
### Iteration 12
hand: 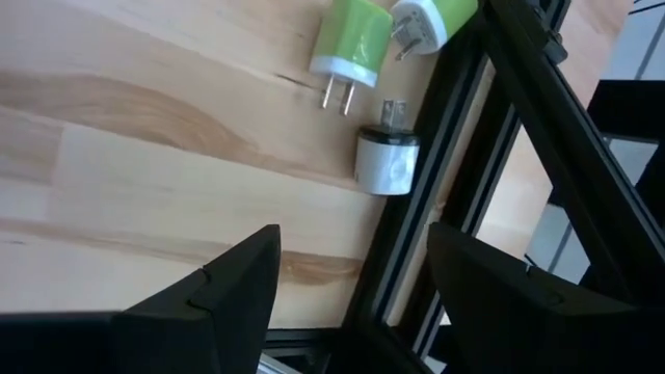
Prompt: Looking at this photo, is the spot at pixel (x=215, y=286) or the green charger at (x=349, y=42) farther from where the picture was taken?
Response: green charger at (x=349, y=42)


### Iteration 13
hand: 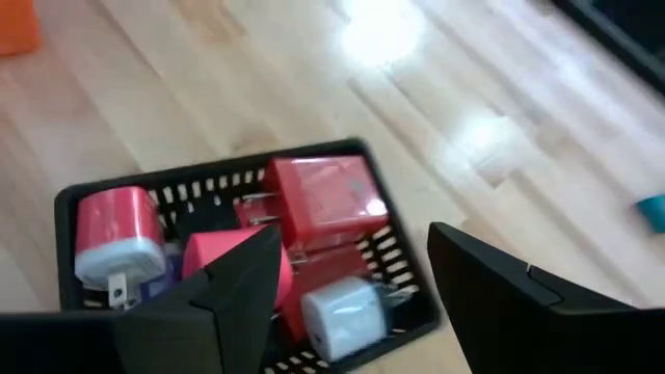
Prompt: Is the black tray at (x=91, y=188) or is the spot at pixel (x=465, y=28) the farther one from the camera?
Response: spot at pixel (x=465, y=28)

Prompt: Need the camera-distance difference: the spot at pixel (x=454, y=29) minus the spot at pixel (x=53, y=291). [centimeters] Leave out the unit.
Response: 21.9

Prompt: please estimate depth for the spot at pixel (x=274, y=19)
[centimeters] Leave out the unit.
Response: 31.3

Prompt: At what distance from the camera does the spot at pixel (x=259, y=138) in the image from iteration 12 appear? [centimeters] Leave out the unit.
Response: 17.4


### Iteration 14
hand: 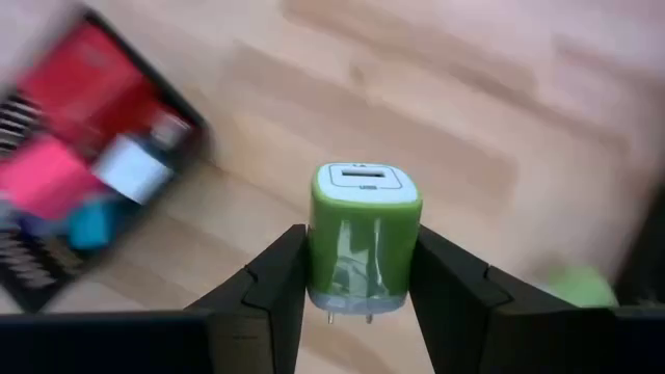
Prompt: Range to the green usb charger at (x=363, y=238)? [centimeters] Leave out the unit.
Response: 8.3


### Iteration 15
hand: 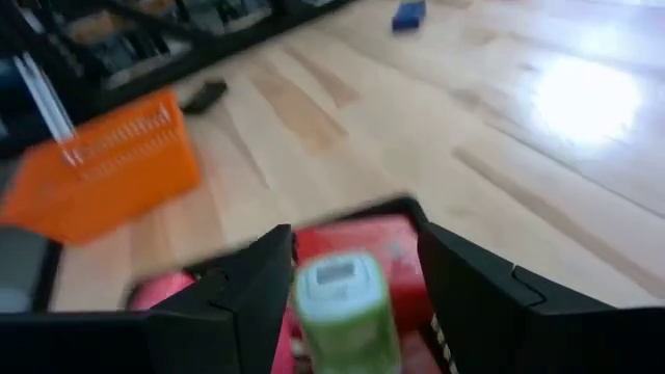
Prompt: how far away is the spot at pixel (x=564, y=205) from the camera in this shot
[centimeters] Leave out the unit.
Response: 20.5

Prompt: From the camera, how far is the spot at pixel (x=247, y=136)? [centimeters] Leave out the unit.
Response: 35.9

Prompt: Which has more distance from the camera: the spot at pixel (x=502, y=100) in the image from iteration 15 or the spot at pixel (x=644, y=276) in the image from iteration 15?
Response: spot at pixel (x=502, y=100) in the image from iteration 15

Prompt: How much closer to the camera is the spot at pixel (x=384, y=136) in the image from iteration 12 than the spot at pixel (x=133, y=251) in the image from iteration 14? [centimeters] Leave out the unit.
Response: 6.3

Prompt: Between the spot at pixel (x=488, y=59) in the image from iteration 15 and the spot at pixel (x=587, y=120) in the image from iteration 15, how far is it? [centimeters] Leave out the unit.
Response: 12.5

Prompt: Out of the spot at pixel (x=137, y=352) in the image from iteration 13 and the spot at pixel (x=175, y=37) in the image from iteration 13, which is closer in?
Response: spot at pixel (x=137, y=352) in the image from iteration 13

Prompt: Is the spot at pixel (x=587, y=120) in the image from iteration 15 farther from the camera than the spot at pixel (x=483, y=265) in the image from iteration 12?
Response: yes

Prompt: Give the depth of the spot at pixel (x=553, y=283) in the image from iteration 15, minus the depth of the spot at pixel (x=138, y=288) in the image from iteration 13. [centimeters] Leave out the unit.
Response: -8.4

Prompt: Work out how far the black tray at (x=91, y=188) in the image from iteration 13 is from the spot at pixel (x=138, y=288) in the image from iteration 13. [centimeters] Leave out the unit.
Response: 4.8

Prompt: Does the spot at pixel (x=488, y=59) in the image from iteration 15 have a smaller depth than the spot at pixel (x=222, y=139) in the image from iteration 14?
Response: no

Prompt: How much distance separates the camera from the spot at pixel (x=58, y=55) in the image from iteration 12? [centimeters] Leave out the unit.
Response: 12.8

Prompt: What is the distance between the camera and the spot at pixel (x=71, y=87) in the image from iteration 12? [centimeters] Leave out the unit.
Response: 13.3

